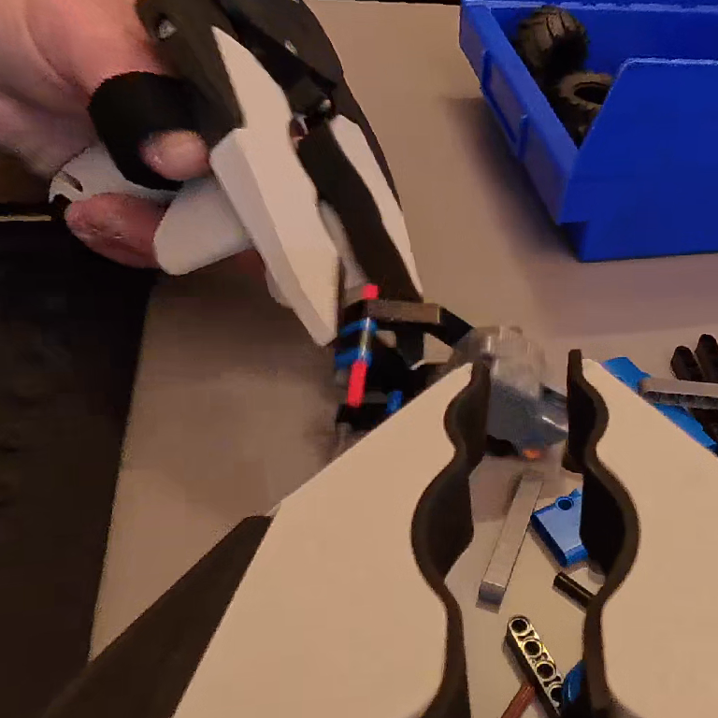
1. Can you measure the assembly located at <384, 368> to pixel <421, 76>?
0.340 m
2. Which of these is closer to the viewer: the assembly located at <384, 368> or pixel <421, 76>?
The assembly located at <384, 368>
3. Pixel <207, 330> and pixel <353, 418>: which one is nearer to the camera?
Pixel <353, 418>
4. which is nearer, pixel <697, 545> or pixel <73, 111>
Pixel <697, 545>
